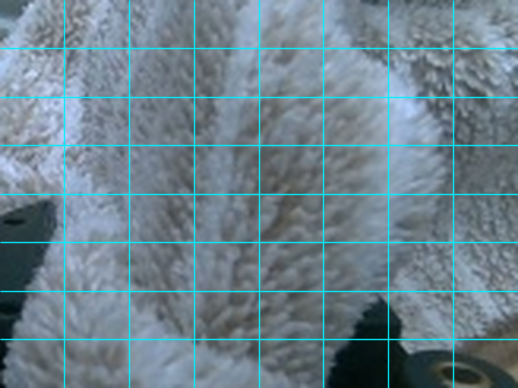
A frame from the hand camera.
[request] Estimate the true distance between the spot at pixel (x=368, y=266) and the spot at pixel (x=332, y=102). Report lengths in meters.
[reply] 0.018 meters or so.
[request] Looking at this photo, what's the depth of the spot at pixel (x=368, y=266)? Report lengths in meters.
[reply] It's 0.080 meters away.
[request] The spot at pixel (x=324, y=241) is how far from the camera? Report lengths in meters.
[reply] Maybe 0.078 meters.
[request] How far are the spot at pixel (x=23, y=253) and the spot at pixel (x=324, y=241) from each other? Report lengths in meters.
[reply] Best guess: 0.039 meters.
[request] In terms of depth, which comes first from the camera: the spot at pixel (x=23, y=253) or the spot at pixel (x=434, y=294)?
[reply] Looks like the spot at pixel (x=23, y=253).
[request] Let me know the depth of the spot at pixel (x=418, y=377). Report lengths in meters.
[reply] Around 0.079 meters.
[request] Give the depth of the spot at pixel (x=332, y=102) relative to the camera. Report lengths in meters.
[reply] 0.079 meters.
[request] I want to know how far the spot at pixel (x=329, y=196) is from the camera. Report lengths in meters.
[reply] It's roughly 0.078 meters from the lens.
